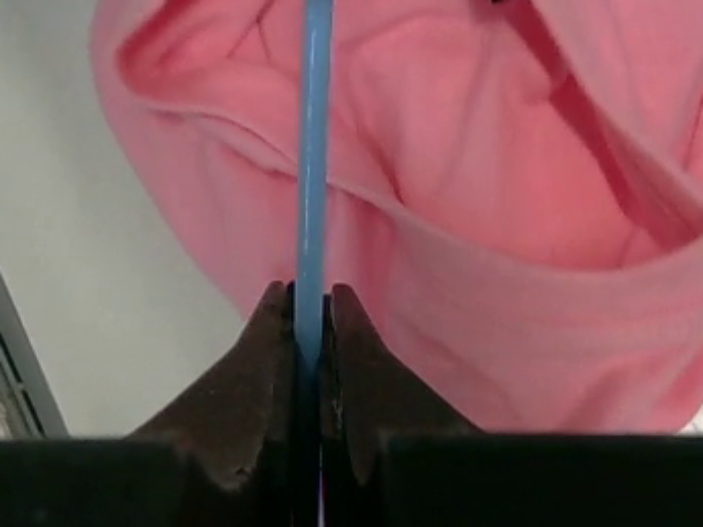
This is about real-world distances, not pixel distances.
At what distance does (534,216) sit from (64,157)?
0.597ft

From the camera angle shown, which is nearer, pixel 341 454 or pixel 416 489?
pixel 416 489

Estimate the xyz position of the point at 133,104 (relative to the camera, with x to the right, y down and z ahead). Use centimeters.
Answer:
(-6.8, -5.0, 24.4)

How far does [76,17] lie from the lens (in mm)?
313

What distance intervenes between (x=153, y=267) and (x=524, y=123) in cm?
13.9

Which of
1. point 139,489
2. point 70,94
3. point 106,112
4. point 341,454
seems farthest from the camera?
point 70,94

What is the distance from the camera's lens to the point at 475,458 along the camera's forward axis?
35mm

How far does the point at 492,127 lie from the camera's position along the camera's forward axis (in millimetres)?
218

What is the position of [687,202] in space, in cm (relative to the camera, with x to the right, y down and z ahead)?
(8.5, -1.6, 20.5)

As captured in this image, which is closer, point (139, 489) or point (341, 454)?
point (139, 489)

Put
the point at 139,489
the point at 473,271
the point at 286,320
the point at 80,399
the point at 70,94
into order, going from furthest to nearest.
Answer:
the point at 70,94
the point at 80,399
the point at 473,271
the point at 286,320
the point at 139,489

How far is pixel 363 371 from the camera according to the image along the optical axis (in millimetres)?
103

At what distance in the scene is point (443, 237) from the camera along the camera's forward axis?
0.202 m

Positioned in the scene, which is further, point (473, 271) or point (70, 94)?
point (70, 94)

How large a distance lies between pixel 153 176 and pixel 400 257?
8.9cm

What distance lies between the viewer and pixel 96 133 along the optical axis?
30.0 cm

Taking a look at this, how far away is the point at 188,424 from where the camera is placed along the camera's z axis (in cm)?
8.5

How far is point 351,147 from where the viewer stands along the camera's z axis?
0.227 meters

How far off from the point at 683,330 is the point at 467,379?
0.054 metres

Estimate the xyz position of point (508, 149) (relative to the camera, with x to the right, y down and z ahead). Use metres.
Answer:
(0.043, -0.032, 0.220)

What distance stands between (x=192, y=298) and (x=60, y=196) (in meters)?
0.071

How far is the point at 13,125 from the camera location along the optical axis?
1.019 feet

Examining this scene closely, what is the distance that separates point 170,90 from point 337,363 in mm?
155
